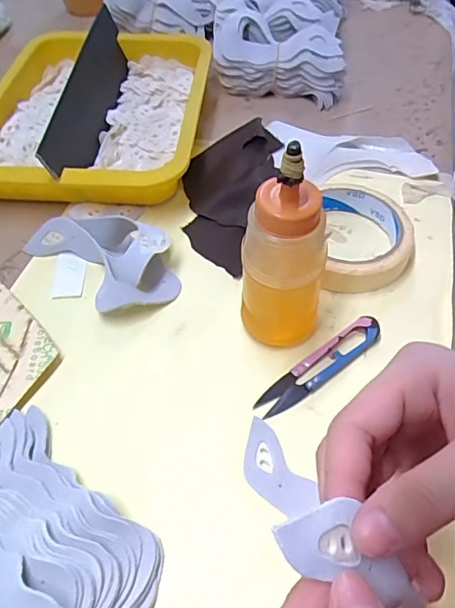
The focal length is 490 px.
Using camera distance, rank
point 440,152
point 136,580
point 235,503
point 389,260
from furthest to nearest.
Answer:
1. point 440,152
2. point 389,260
3. point 235,503
4. point 136,580

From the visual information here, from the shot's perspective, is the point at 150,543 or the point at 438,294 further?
the point at 438,294

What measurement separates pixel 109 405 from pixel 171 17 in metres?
0.47

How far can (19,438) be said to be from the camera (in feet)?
0.94

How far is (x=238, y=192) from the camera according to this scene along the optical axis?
0.41m

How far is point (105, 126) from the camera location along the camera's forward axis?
17.89 inches

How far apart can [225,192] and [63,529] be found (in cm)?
27.5

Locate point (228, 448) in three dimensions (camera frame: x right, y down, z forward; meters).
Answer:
(0.000, 0.086, 0.291)

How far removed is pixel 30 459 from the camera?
276 mm

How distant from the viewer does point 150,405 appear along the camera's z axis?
12.23 inches

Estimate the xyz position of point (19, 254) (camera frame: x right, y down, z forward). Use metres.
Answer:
(-0.163, -0.039, 0.385)

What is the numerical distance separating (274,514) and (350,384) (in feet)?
0.31

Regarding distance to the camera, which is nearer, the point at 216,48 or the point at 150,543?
the point at 150,543

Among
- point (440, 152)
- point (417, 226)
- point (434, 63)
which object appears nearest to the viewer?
point (417, 226)

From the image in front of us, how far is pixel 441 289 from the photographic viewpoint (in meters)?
0.37

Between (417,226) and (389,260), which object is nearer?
(389,260)

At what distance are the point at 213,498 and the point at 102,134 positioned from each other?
32.7 centimetres

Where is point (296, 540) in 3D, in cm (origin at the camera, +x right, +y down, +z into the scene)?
(2.0, 6.9, 14.3)

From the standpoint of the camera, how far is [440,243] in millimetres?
389

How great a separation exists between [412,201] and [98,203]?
265 mm

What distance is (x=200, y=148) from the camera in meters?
0.47

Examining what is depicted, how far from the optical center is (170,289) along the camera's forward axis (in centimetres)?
35.7

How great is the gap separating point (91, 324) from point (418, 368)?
0.23 meters
